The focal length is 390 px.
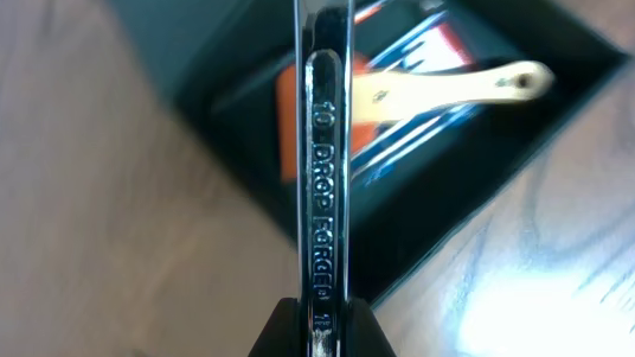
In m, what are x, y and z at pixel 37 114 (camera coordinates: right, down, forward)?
(-0.270, -0.062, 0.376)

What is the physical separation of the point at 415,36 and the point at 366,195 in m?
0.123

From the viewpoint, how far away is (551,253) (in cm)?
25.8

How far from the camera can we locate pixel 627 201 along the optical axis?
0.248m

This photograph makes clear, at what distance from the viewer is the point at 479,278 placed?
269 mm

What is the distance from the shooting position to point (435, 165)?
10.94 inches

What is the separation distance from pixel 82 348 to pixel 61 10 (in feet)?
1.045

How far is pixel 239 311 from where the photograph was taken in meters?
0.313

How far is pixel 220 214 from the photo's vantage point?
1.057 ft

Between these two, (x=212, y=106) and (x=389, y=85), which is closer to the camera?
(x=389, y=85)

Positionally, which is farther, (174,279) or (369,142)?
(174,279)

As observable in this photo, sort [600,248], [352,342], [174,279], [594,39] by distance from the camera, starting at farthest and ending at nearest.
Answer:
[174,279], [600,248], [594,39], [352,342]

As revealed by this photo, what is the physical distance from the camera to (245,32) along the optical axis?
0.829 ft

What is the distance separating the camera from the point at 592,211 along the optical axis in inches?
9.96

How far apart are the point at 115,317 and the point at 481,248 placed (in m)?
0.313

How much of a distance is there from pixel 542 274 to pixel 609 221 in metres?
0.056

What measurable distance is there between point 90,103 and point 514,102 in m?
0.358

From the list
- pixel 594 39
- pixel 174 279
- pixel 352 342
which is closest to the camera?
pixel 352 342

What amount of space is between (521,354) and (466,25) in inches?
9.25

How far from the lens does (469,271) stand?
271 millimetres

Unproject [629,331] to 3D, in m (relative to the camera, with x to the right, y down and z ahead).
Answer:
(0.206, 0.101, 0.244)

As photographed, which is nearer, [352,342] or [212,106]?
[352,342]

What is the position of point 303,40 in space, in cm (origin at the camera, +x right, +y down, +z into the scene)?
(-0.2, -2.4, 6.8)
